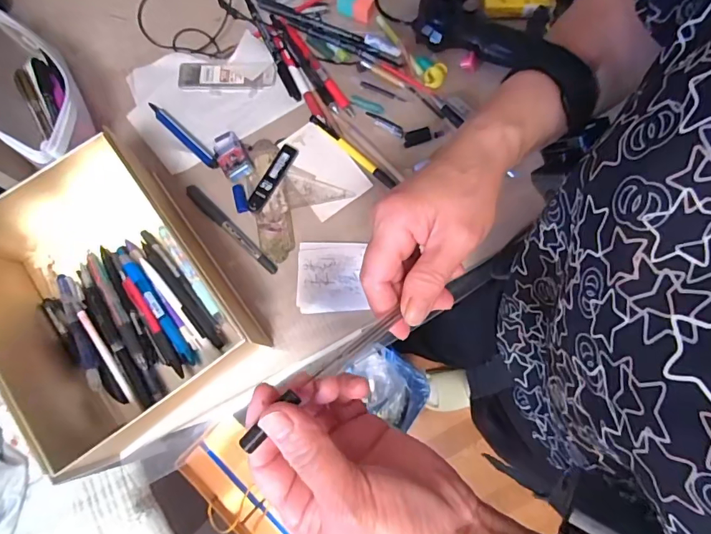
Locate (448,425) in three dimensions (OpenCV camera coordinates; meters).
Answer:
(0.236, 0.403, 1.135)

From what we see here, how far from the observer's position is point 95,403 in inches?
17.33

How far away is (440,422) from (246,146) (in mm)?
889

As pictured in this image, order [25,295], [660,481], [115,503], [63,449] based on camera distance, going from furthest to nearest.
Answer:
[115,503], [25,295], [63,449], [660,481]

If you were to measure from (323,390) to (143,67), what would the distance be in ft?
1.58

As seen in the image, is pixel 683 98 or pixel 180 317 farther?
pixel 180 317

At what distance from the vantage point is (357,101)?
1.702 ft

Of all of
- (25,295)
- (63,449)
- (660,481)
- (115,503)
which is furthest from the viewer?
(115,503)

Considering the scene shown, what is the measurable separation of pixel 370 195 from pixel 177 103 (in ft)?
0.83

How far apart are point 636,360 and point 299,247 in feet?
1.15

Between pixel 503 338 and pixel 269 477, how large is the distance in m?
0.21

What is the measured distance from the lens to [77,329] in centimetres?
44.8

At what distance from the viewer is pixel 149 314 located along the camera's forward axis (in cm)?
44.5

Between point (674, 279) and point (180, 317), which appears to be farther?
point (180, 317)

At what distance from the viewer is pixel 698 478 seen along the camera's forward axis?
156 millimetres

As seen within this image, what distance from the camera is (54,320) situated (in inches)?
17.93

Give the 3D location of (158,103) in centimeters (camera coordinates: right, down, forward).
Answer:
(-22.8, -18.9, 51.5)

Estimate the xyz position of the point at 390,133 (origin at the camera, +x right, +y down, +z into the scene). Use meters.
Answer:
(0.041, -0.153, 0.512)

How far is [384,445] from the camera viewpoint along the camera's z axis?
9.61 inches

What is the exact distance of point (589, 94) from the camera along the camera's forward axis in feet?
0.98

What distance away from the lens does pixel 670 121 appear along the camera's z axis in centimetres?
17.6

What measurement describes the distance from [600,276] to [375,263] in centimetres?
11.5

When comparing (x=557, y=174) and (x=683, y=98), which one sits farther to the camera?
(x=557, y=174)
